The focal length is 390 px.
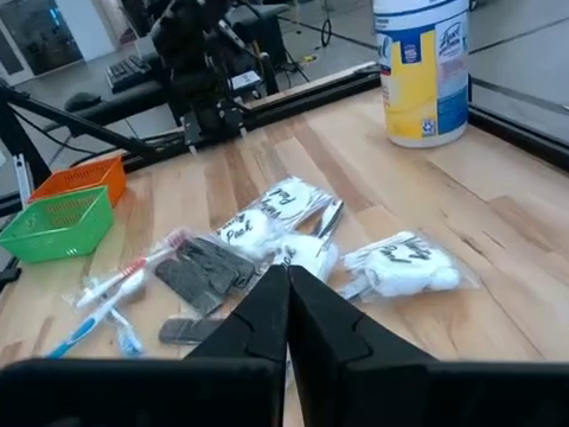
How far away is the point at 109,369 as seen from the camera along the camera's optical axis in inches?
1.33

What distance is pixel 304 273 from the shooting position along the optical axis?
0.099 m

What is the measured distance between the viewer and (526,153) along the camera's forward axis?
0.492 meters

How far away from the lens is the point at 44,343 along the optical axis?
0.409 m

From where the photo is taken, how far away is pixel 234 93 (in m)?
0.760

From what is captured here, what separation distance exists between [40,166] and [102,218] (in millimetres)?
265

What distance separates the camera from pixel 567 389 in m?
0.038

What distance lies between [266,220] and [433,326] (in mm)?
216

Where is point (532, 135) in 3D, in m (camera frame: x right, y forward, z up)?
(0.296, 0.486, 0.093)

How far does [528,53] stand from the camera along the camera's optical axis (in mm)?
3362

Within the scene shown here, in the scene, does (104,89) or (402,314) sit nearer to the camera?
(402,314)

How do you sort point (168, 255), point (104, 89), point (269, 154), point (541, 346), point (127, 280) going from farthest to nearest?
point (104, 89)
point (269, 154)
point (168, 255)
point (127, 280)
point (541, 346)

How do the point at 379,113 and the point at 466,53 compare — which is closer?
the point at 466,53

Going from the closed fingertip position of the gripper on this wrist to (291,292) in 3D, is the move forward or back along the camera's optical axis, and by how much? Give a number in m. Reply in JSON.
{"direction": "back", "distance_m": 0.022}

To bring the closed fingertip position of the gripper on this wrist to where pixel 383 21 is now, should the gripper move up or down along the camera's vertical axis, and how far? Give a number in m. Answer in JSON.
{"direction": "up", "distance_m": 0.256}

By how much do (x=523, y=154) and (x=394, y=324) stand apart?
0.987 feet

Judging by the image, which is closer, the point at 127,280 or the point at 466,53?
the point at 127,280

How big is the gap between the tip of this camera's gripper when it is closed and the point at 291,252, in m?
0.285

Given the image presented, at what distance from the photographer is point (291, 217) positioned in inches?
18.64

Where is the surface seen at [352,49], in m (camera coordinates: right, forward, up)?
(0.697, 4.068, 1.704)

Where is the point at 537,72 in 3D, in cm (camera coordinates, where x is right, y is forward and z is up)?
(186.7, 301.8, 104.3)

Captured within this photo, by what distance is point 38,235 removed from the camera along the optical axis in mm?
511

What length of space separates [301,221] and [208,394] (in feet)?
1.447

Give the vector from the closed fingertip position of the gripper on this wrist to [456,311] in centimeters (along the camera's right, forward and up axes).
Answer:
(14.2, 22.2, -6.2)

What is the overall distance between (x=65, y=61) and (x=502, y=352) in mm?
5853

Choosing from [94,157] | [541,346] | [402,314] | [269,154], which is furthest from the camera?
[94,157]

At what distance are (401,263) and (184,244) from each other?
0.269m
